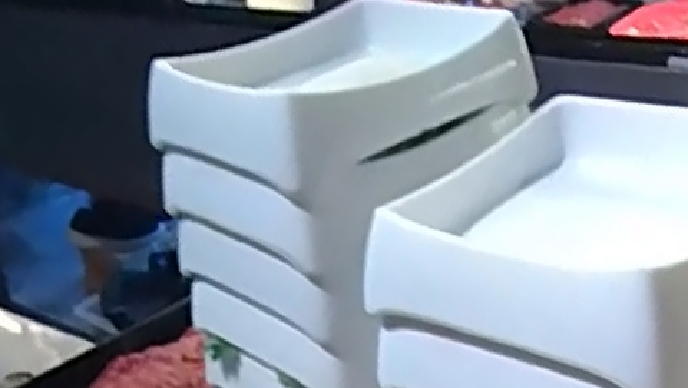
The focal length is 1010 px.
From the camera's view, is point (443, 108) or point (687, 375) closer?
point (687, 375)

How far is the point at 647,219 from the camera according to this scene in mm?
481

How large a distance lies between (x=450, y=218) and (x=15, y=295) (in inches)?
92.45

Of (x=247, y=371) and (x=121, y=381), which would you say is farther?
(x=121, y=381)

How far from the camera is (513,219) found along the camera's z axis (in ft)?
1.48

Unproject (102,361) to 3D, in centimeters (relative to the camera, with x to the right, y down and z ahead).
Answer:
(-16.1, 11.2, 67.6)

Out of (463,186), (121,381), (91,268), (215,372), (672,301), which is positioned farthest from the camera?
(91,268)

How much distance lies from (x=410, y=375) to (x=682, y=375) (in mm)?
116

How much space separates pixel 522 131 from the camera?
1.505 feet

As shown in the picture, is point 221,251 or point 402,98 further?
point 221,251

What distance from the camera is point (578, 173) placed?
472 millimetres

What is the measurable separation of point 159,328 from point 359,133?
1.057 feet

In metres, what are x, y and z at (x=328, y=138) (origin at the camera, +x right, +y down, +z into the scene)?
(-0.006, -0.023, 0.419)

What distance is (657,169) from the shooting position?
48.5 cm

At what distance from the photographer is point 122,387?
63.2cm

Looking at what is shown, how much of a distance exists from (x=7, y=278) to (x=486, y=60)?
90.02 inches

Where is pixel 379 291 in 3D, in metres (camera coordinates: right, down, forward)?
(0.014, 0.038, 0.394)

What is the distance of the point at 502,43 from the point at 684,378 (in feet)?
0.71

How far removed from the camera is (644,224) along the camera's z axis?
48.0cm

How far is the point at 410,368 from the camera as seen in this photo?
0.41 meters

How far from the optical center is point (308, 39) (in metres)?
0.55

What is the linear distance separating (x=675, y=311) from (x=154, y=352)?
16.35 inches

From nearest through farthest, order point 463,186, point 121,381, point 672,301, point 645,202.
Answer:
point 672,301 < point 463,186 < point 645,202 < point 121,381
